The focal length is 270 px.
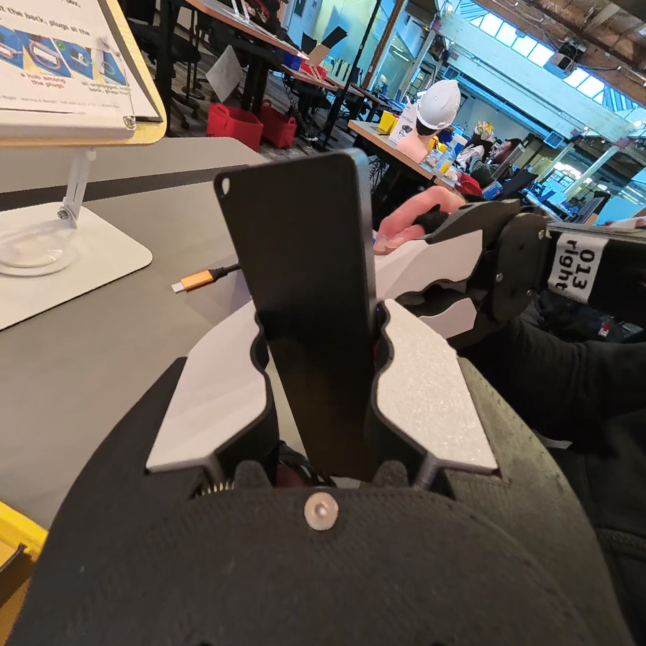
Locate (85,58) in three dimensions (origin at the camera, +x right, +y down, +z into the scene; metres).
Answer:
(-0.240, -0.267, 0.273)

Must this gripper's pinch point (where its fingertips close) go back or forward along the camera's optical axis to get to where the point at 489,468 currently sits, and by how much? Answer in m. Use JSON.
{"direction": "back", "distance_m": 0.083}

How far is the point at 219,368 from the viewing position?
0.280ft

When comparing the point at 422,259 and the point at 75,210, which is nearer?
the point at 422,259

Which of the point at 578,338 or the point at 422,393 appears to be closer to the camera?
the point at 422,393

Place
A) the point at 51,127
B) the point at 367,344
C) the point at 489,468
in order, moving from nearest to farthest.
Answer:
1. the point at 489,468
2. the point at 367,344
3. the point at 51,127

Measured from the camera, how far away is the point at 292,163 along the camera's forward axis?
7.7 centimetres

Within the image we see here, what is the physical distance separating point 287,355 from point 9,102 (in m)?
0.328

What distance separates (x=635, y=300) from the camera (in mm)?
140

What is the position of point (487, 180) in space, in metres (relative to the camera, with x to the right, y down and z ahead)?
(1.436, -1.245, 2.369)

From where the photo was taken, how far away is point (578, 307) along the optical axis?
183.9 cm

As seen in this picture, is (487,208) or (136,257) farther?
(136,257)

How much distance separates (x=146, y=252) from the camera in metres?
0.414

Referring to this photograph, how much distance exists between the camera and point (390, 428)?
6.7cm

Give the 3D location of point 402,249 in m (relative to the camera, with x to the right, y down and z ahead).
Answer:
(0.043, -0.040, 0.147)

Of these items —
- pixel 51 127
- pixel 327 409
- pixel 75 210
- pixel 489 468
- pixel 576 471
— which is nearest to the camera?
pixel 489 468

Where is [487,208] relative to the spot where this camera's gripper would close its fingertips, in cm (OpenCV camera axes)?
(9.3, -5.5, 1.1)

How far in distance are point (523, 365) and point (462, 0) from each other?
7.893m

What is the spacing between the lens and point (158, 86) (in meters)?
2.057

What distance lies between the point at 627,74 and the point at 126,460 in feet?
26.360

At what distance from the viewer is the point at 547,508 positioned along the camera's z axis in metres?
0.053

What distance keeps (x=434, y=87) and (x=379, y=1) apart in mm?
2875

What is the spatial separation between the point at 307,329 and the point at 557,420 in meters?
0.427

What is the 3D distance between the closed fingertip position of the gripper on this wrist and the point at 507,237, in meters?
0.121

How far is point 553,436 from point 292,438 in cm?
36.0

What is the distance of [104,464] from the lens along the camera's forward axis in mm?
60

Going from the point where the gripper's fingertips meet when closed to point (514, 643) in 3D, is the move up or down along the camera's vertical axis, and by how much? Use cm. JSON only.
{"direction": "down", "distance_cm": 5.3}
